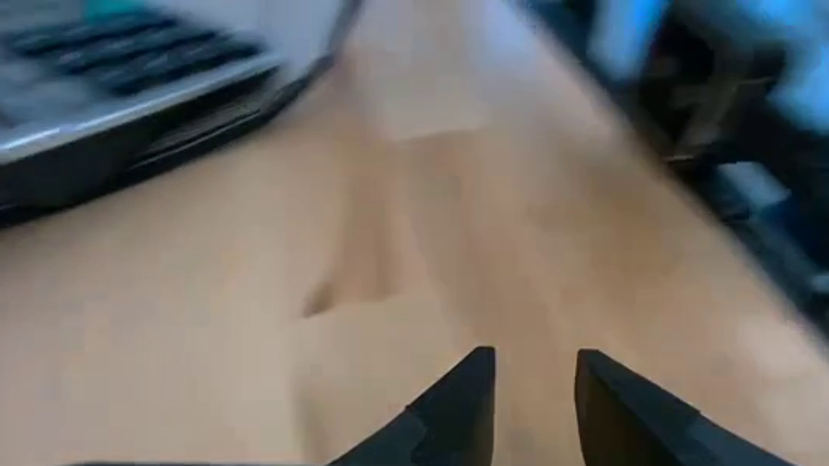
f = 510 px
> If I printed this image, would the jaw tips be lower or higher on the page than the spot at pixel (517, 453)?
higher
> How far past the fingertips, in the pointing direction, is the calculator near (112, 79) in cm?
9.2
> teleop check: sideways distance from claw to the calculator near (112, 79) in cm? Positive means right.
-14.2
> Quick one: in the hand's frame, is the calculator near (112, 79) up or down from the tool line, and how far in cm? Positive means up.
6.4
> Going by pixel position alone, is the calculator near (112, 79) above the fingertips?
yes
